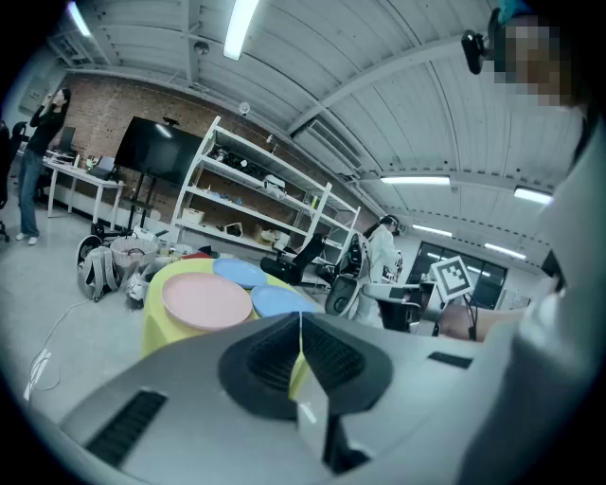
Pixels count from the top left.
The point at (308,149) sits 242.9 centimeters from the camera.
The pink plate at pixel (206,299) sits 34.8 centimeters from the camera.
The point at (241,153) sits 198.6 centimeters from the camera.
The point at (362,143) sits 215.8 centimeters from the camera.
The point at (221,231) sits 179.6 centimeters from the camera.
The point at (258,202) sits 247.2 centimeters from the camera.
